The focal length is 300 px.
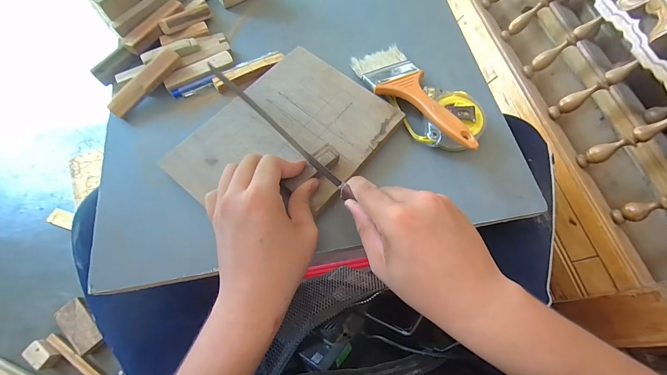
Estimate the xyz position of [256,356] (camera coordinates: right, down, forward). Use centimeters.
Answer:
(-5.6, 12.1, 21.6)

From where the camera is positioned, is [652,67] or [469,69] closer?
[469,69]

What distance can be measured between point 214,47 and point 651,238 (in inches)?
32.30

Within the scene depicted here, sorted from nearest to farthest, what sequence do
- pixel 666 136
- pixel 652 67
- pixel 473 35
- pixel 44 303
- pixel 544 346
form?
pixel 544 346
pixel 652 67
pixel 666 136
pixel 473 35
pixel 44 303

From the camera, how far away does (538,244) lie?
383 mm

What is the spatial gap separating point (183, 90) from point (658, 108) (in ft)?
2.560

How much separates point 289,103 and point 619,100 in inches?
24.84

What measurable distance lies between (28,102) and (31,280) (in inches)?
31.48

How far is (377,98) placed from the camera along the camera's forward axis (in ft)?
1.131

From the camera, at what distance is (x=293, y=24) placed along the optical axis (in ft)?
1.364

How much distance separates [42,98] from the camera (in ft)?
4.021

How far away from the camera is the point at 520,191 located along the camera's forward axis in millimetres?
324

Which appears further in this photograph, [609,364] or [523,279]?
[523,279]

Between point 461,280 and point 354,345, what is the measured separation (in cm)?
17.0

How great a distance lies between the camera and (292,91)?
34.8 centimetres

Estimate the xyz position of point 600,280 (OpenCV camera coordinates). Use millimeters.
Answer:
(442, 154, 499)

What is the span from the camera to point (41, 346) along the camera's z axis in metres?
0.674

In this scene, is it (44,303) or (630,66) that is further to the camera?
(44,303)

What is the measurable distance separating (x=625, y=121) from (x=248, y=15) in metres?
0.683

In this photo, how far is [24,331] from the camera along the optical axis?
73.4 centimetres

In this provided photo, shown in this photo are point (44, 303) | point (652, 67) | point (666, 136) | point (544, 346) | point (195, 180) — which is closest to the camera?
point (544, 346)

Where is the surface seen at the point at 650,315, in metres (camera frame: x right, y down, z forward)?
(0.470, 0.190, 0.447)

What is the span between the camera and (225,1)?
16.52 inches
